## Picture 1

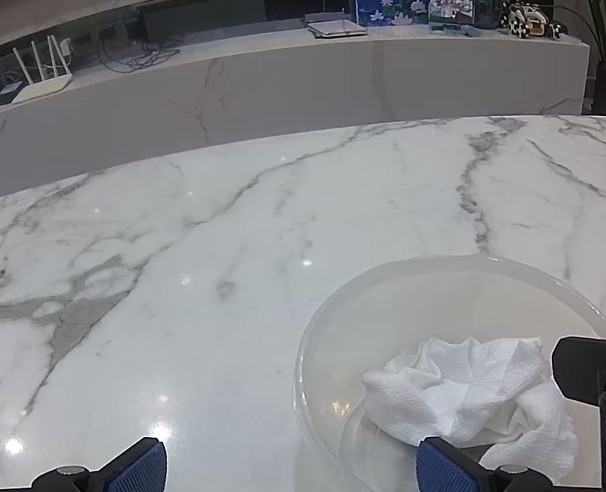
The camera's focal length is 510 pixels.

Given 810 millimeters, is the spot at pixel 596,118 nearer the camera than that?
Yep.

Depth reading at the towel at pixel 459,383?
241 millimeters.

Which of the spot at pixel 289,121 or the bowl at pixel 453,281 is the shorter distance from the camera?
The bowl at pixel 453,281.

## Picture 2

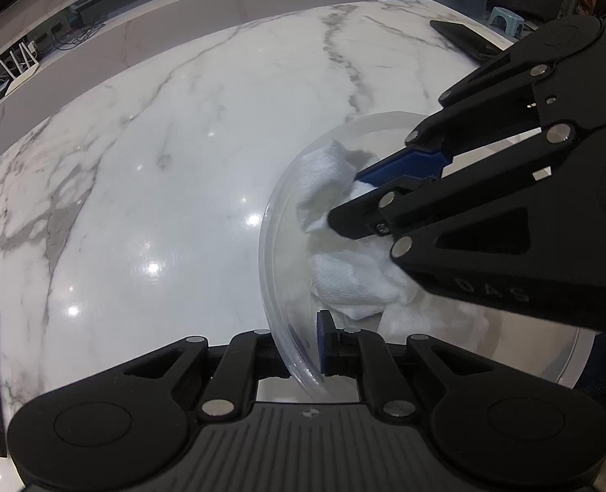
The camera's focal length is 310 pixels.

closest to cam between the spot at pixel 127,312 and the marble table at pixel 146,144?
The spot at pixel 127,312.

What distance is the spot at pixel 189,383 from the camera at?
73 millimeters.

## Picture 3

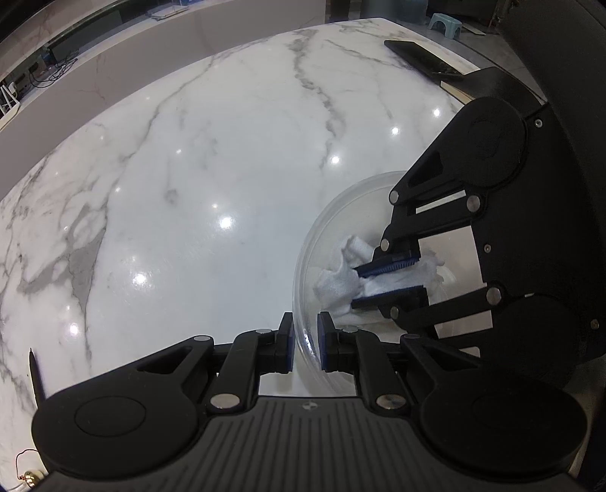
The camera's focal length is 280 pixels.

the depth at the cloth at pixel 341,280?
181 millimeters.

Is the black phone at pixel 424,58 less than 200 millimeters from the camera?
Nope.

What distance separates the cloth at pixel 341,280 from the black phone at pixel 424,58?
433 millimeters.

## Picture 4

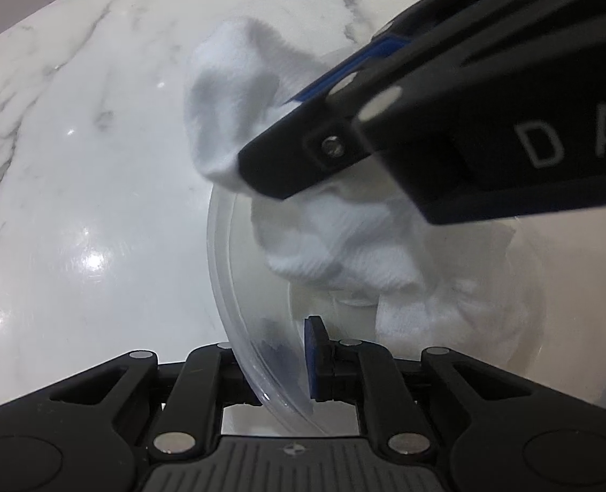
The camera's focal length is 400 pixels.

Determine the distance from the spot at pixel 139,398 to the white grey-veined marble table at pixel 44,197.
189 millimeters.

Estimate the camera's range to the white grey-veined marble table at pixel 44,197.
207 millimeters.

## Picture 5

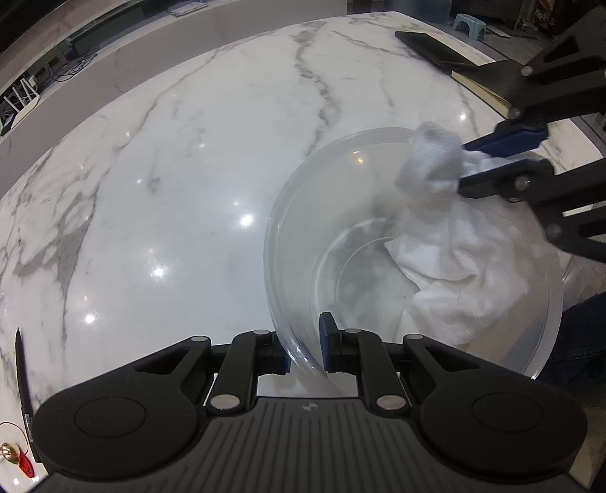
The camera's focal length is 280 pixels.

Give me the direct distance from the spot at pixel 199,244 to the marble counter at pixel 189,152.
151 millimeters.

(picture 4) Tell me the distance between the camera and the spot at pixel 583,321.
162 millimeters.

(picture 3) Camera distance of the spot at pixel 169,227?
233 millimeters.

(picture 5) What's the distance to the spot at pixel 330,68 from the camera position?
424 millimeters.

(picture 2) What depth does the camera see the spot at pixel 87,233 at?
212 millimeters.

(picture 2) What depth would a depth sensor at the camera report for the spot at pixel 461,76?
301 millimeters.

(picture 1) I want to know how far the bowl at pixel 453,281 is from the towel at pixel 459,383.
54 millimeters.

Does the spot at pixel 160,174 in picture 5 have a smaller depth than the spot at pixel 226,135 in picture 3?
Nope.

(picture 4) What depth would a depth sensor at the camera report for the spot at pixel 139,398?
77 millimeters.

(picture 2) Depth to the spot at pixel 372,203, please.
117 millimeters.

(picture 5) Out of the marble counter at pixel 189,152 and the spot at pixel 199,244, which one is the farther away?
The marble counter at pixel 189,152.

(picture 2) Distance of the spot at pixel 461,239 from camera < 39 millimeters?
Nope.

